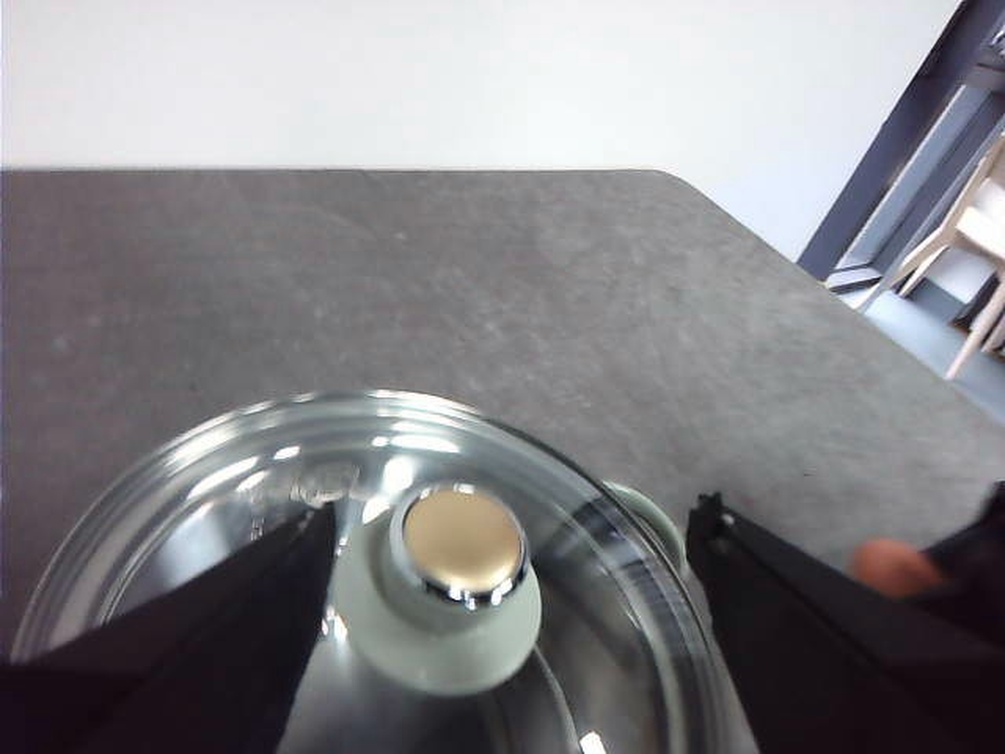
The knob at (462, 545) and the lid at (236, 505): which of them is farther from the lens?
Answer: the lid
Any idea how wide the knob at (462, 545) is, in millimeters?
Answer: 40 mm
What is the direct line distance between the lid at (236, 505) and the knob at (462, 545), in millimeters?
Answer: 125 mm
